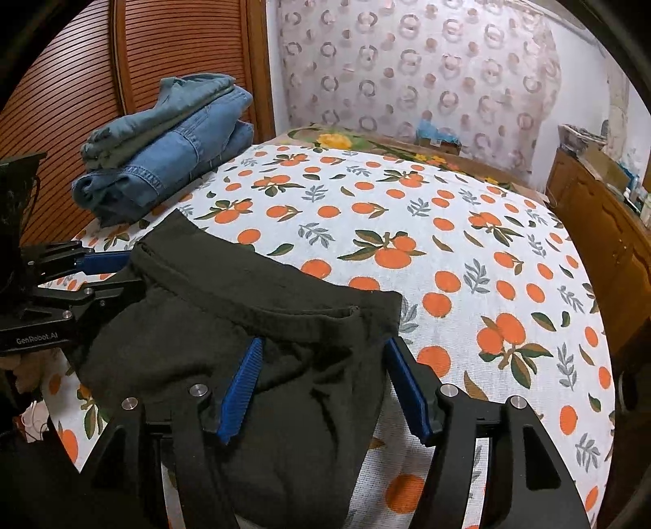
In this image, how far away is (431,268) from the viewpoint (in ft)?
0.601

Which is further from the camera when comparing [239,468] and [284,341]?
[284,341]

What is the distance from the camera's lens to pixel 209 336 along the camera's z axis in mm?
129

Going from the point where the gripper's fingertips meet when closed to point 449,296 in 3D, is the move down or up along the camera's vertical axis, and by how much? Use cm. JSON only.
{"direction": "up", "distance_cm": 2.4}

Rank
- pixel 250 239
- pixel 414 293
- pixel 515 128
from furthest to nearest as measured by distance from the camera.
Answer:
pixel 515 128
pixel 250 239
pixel 414 293

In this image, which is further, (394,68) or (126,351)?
(394,68)

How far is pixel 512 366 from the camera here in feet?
0.403

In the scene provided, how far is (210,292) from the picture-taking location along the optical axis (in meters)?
0.144

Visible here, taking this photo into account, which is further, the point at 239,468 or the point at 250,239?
the point at 250,239

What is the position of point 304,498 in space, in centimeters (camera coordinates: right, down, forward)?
(-0.7, 8.8, 7.4)

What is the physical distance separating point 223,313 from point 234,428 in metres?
0.082

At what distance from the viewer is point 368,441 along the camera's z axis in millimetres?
99

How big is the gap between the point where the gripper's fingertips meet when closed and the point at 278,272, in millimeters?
65

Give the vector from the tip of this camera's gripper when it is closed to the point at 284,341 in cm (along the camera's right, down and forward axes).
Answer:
(-2.1, -0.4, 0.1)

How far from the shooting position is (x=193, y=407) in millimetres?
62

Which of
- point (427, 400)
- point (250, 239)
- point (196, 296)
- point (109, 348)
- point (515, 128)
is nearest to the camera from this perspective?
point (427, 400)

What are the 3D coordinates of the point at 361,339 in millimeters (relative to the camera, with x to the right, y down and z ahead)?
(20, 31, 127)

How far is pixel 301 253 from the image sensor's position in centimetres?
20.2

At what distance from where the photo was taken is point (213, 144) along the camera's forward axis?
29.7cm

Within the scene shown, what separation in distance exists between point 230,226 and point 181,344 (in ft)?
0.472

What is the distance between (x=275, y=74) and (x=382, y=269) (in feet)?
7.470

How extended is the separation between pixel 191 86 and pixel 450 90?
1798mm

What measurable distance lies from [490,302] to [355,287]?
10.3cm

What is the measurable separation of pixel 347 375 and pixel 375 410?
0.022m

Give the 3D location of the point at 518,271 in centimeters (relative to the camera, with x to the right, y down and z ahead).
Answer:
(17.3, -0.7, 17.8)

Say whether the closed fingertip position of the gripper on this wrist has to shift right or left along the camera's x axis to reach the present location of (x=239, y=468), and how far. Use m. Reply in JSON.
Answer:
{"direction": "left", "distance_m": 0.036}

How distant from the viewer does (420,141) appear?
1458 millimetres
